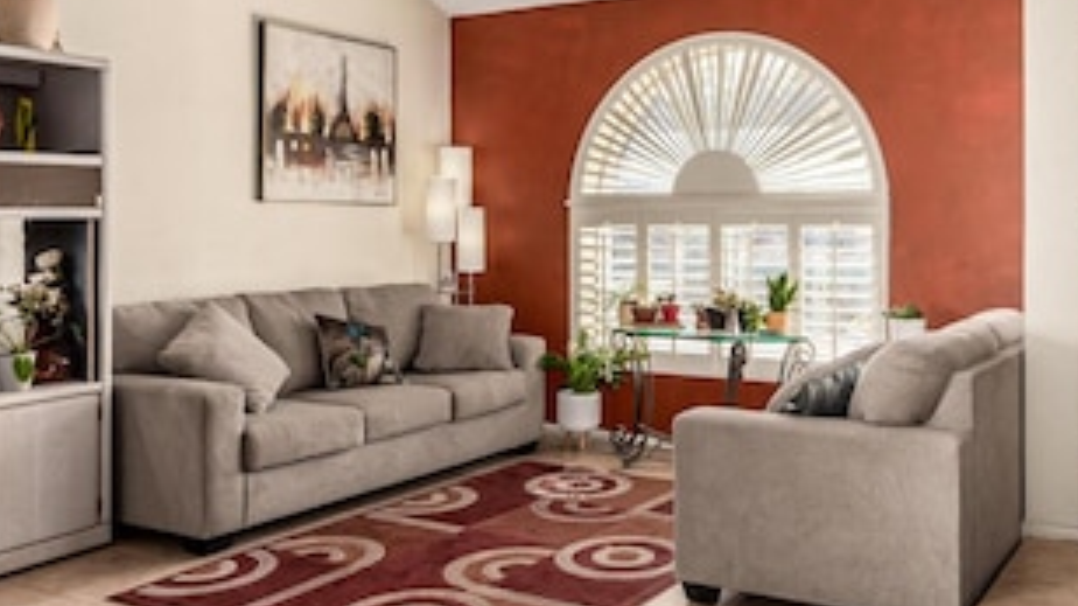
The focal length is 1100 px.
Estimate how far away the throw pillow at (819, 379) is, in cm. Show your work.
Edges: (768, 409), (881, 345)
Actual size ≈ 42.0 cm
Size in the image = sqrt((881 - 768)^2 + (409 - 345)^2) = 130 px
Distance = focal length * actual size / size in the image = 1100 * 42.0 / 130 = 355.4 cm
